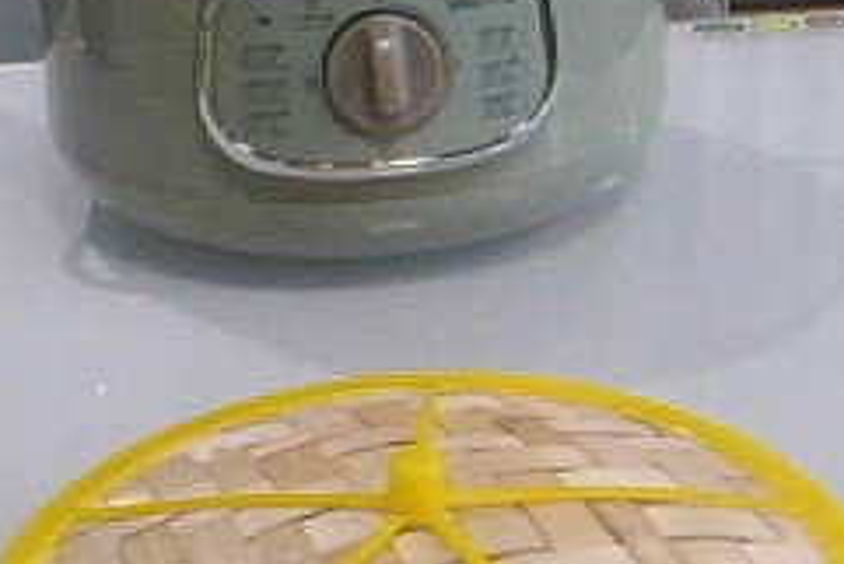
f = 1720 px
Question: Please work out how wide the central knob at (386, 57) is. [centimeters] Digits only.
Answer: 3.9

